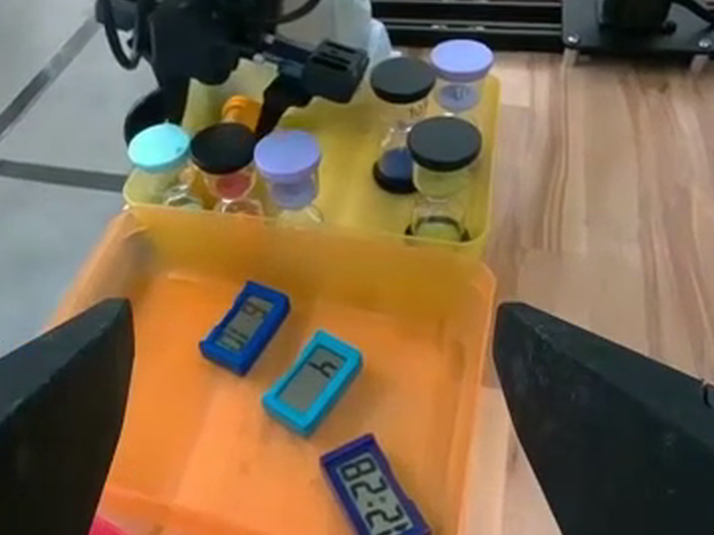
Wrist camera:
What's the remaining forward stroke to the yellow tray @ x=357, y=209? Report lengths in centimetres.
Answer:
39.2 centimetres
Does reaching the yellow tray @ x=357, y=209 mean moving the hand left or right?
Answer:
right
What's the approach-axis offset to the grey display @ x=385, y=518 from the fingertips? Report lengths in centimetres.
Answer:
16.8 centimetres
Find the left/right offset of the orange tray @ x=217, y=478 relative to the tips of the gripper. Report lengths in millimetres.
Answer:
left: 41 millimetres
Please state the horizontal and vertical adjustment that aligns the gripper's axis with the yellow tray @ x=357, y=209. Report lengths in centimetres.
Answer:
right: 6.1 centimetres / down: 10.6 centimetres
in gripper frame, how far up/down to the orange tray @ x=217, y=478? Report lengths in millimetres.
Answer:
down: 212 millimetres
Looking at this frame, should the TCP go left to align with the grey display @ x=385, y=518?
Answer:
nope
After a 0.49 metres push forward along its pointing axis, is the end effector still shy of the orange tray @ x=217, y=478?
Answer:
nope
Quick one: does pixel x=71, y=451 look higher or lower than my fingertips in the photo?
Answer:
lower
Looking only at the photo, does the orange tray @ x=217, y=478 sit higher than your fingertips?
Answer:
nope
